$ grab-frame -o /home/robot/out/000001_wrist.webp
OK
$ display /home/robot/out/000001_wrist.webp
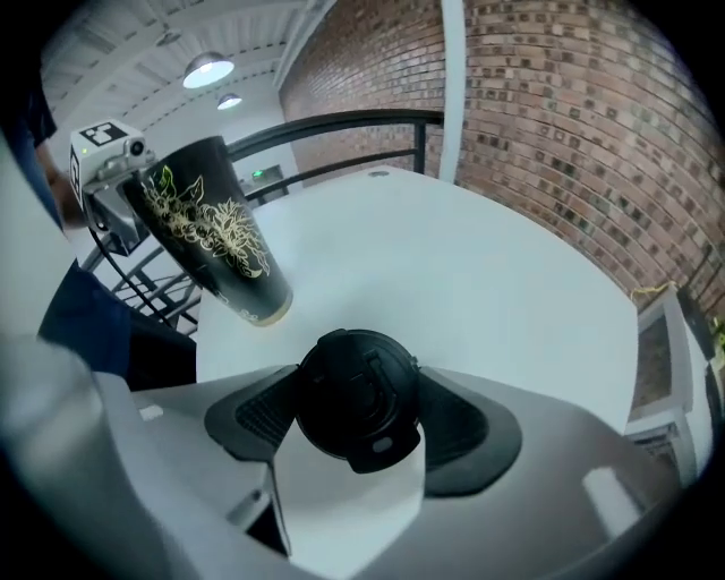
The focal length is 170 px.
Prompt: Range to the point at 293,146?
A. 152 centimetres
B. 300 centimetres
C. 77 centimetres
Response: B. 300 centimetres

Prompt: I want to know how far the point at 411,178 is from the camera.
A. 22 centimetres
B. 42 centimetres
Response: B. 42 centimetres

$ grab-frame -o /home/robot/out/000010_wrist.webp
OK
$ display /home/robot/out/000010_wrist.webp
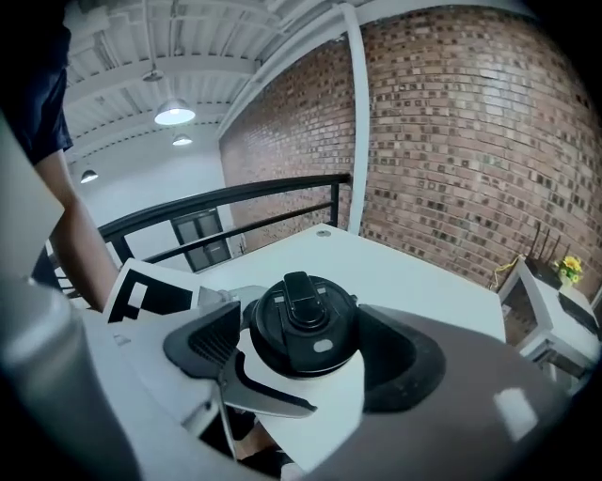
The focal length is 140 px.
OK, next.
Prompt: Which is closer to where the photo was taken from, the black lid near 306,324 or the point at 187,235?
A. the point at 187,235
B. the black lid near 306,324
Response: B. the black lid near 306,324

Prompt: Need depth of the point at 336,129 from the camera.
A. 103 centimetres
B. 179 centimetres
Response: A. 103 centimetres

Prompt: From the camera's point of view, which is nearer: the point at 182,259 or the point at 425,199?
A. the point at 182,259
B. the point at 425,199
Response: B. the point at 425,199

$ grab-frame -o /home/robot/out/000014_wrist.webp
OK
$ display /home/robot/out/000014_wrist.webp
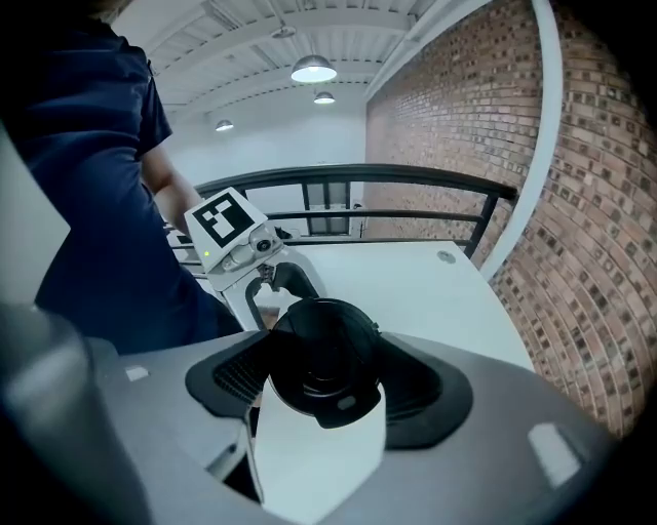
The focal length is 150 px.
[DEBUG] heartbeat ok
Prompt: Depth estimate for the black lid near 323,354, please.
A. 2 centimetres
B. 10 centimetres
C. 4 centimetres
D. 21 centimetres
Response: B. 10 centimetres

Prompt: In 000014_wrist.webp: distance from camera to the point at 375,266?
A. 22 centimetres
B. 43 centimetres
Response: B. 43 centimetres

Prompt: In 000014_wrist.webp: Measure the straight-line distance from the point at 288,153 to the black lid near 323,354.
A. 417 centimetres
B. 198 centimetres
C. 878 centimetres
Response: A. 417 centimetres

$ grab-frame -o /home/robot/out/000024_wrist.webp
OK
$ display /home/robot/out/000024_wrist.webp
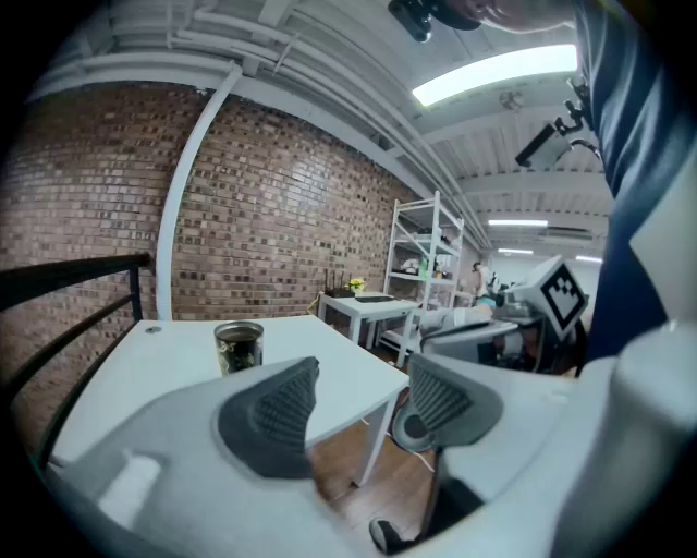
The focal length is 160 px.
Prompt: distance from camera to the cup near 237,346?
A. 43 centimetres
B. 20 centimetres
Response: B. 20 centimetres

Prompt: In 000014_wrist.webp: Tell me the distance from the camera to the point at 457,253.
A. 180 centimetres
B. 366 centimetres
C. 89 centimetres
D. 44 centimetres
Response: D. 44 centimetres

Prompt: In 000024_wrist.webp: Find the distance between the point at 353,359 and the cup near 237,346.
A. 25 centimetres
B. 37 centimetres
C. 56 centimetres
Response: B. 37 centimetres

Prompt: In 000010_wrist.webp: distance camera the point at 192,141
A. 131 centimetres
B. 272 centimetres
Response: B. 272 centimetres

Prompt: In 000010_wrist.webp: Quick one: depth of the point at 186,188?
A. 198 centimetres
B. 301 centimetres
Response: B. 301 centimetres

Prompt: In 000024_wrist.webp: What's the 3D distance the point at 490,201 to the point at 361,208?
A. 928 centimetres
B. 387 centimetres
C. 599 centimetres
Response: B. 387 centimetres

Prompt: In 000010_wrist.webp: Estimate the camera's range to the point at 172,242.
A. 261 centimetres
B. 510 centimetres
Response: A. 261 centimetres

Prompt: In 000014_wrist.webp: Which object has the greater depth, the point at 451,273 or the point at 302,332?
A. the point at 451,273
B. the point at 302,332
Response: A. the point at 451,273

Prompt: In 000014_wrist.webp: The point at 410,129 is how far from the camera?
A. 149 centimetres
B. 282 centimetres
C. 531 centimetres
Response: A. 149 centimetres

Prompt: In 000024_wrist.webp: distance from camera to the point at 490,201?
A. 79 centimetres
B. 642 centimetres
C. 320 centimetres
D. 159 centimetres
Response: C. 320 centimetres

